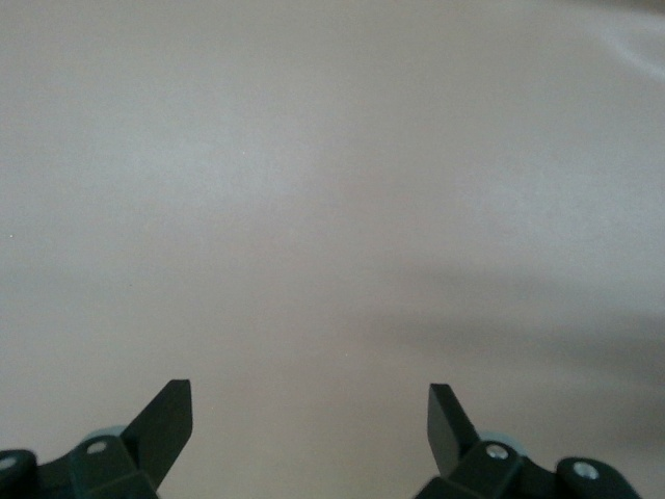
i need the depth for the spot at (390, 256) 62.0 cm
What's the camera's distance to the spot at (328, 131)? 60.4 cm
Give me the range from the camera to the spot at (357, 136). 60.5 cm
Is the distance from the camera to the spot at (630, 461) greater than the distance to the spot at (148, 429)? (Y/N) Y
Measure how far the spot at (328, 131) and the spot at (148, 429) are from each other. 54.4 cm
